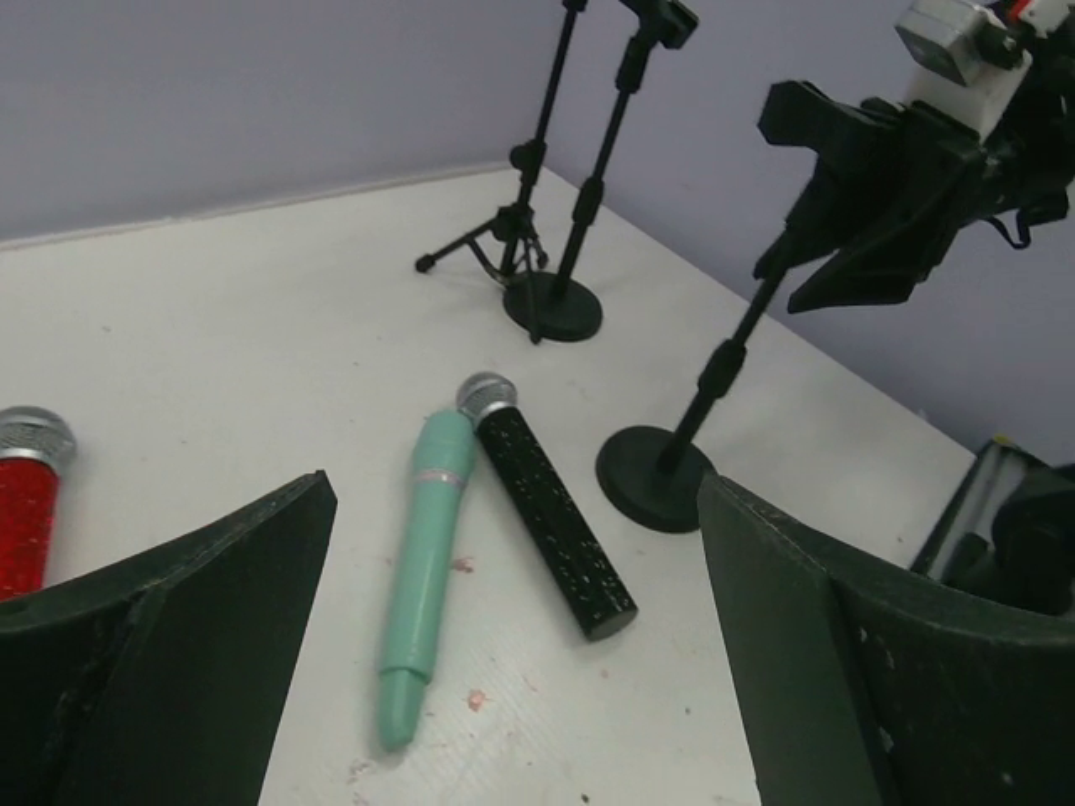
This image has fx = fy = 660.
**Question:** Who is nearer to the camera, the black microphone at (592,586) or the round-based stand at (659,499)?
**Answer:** the black microphone

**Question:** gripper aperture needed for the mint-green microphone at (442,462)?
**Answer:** 3.1 cm

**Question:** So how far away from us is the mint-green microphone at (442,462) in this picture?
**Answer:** 46.1 cm

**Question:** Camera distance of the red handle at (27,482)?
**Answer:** 36.7 cm

